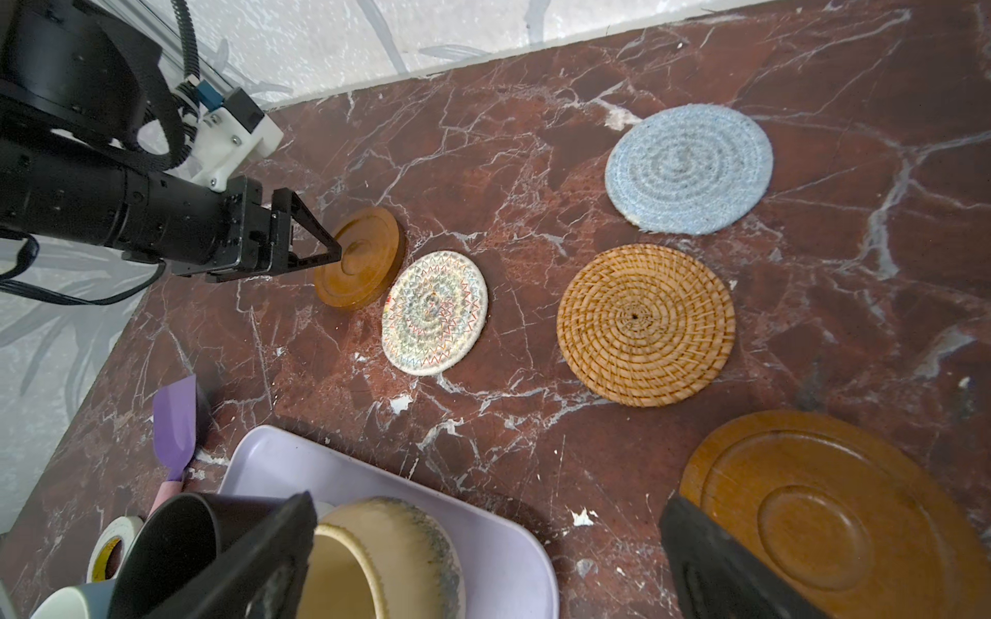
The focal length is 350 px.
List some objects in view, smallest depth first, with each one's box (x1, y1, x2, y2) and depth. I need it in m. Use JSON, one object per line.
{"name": "brown wooden plate", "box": [680, 411, 991, 619], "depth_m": 0.160}
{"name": "beige ceramic pot", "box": [297, 497, 465, 619], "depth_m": 0.162}
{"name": "lavender plastic tray", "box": [218, 426, 559, 619], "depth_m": 0.212}
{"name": "black cup", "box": [108, 493, 285, 619], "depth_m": 0.221}
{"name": "woven rattan coaster", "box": [557, 244, 735, 406], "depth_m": 0.231}
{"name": "multicolored round coaster", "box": [605, 104, 773, 235], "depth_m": 0.252}
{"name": "multicolored round coaster", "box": [382, 251, 488, 376], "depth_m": 0.301}
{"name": "tape roll", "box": [86, 516, 143, 583], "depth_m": 0.358}
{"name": "purple spatula", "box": [150, 375, 198, 514], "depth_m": 0.381}

